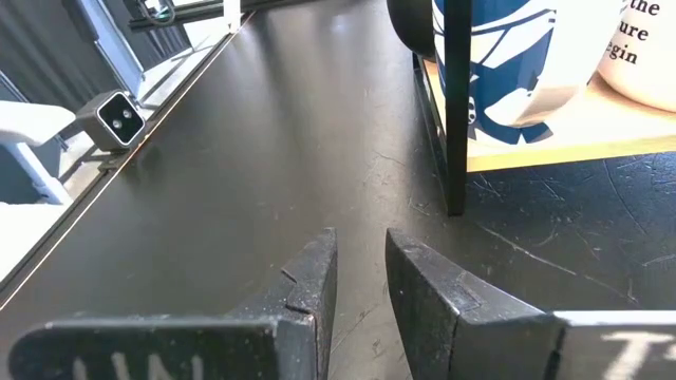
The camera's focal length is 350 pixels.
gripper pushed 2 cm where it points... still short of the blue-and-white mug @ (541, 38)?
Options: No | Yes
Yes
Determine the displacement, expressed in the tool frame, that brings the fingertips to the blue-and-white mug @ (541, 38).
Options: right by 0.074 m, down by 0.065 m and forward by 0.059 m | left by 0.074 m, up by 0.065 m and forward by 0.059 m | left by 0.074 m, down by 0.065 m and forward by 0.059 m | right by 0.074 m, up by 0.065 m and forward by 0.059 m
right by 0.074 m, up by 0.065 m and forward by 0.059 m
